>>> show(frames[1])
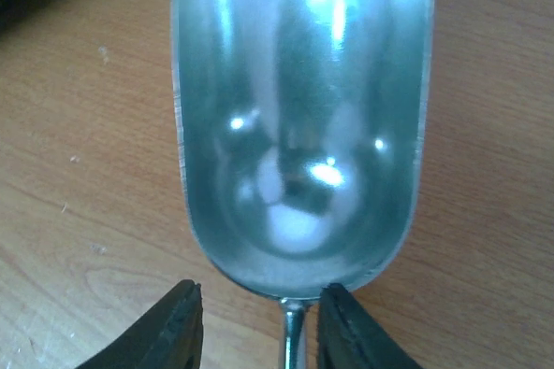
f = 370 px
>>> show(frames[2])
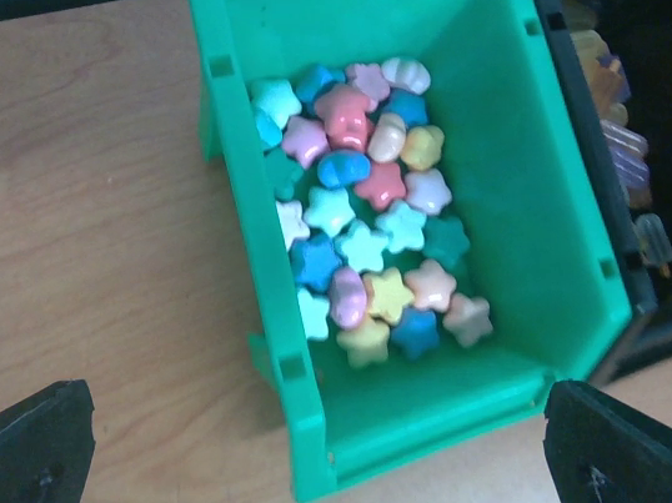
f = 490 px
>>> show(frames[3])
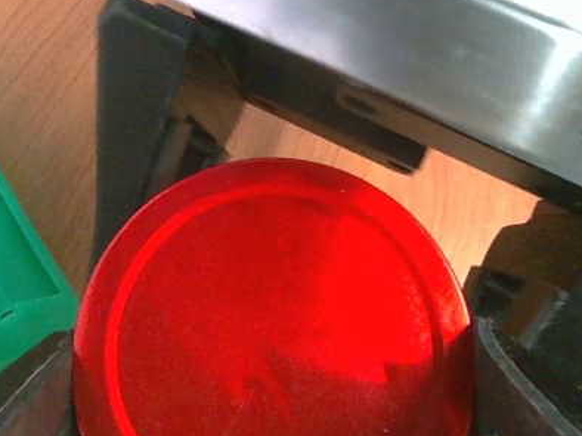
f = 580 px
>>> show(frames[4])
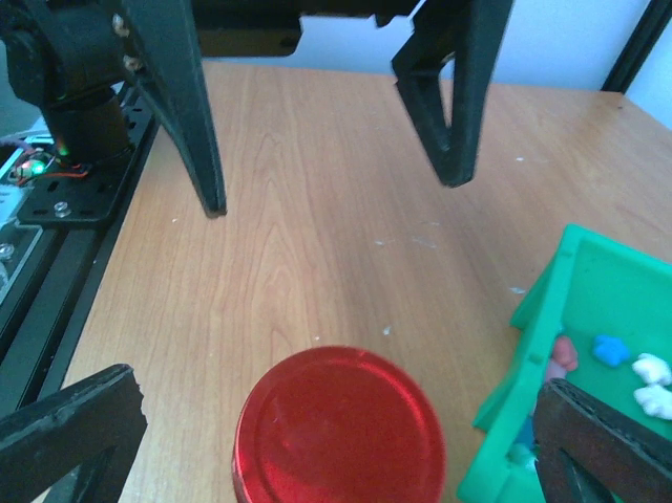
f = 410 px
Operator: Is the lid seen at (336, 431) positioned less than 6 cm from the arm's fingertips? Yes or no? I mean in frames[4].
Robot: Yes
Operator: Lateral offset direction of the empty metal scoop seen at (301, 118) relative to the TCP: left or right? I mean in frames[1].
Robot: Right
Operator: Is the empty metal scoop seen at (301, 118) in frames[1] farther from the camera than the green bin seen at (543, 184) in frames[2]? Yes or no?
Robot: No
